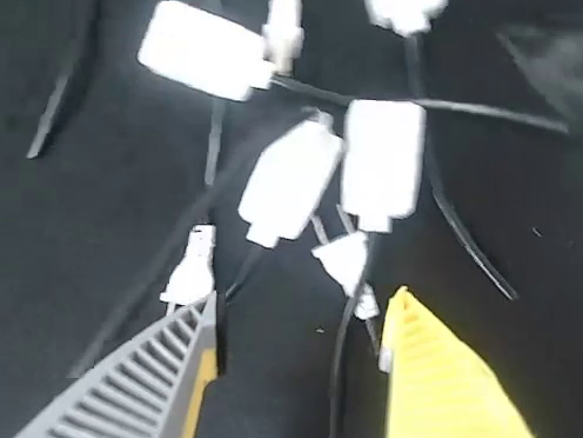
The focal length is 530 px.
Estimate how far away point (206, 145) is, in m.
0.257
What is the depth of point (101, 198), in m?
0.262
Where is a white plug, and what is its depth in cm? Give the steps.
Pixel: (282, 32)
Endpoints: (267, 20), (300, 20)
Size in the image = 300 - 267 = 33 px
Actual size ≈ 1.5 cm
Distance = focal length × actual size / size in the image = 530 × 1.5 / 33 = 24.1 cm
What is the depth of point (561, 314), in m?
0.238
